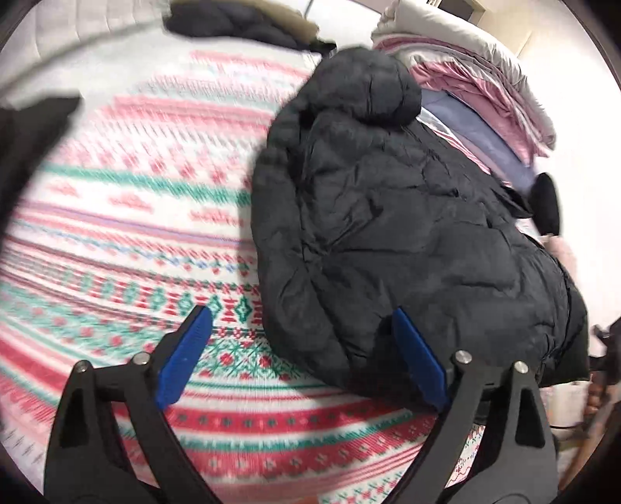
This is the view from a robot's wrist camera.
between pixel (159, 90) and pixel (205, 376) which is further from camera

Pixel (159, 90)

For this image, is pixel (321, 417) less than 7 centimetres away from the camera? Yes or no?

No

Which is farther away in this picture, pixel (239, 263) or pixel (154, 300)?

Pixel (239, 263)

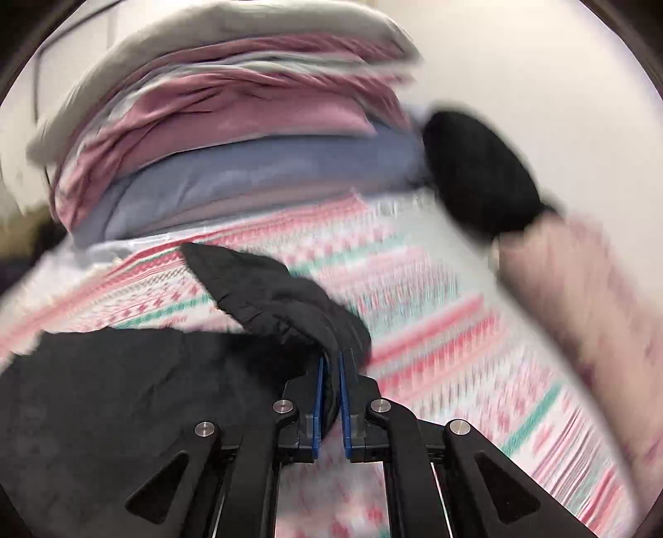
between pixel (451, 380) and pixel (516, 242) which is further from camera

Pixel (516, 242)

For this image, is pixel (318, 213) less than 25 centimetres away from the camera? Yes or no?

No

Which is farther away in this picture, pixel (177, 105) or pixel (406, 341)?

Pixel (177, 105)

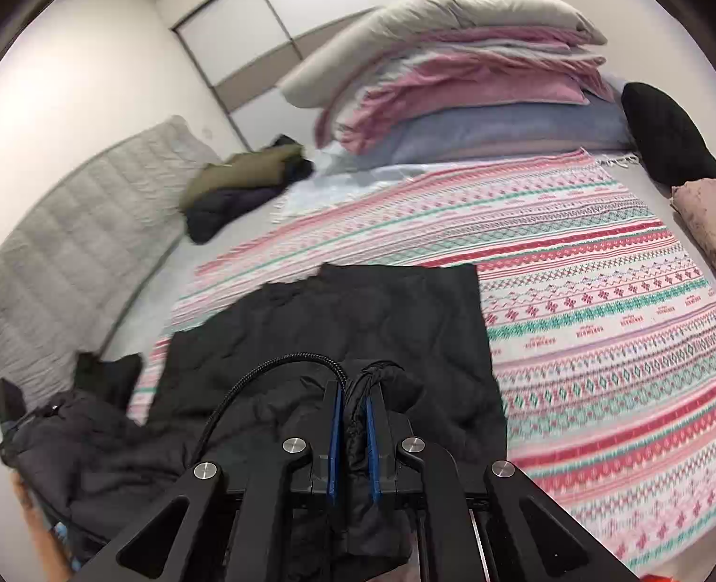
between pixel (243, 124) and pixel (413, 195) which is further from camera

Pixel (243, 124)

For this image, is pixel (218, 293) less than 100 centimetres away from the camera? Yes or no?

Yes

